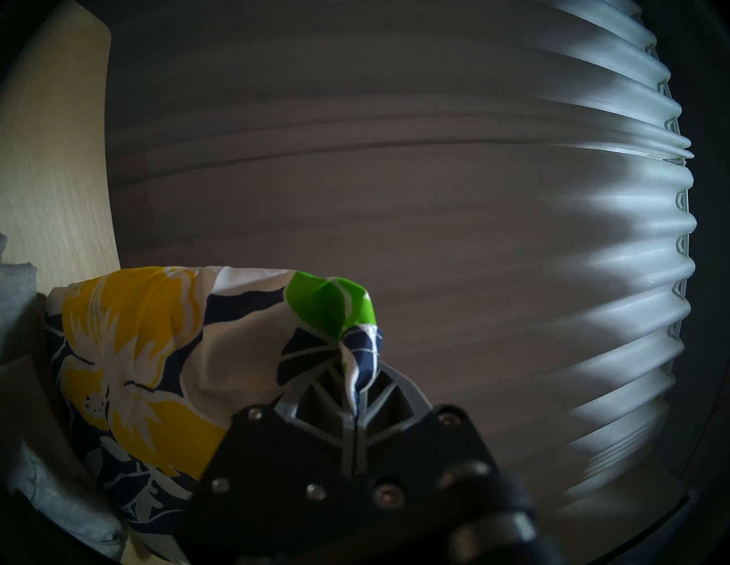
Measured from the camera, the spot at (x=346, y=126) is 0.736m away.
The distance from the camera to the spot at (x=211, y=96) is 0.670m.
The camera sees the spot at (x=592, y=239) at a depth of 0.920m.
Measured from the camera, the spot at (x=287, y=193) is 0.754m away.
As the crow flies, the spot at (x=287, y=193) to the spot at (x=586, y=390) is 1.417m.
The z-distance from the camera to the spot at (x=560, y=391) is 1.014m.
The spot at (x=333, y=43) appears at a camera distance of 0.679m.
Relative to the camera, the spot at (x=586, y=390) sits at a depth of 1.045m.
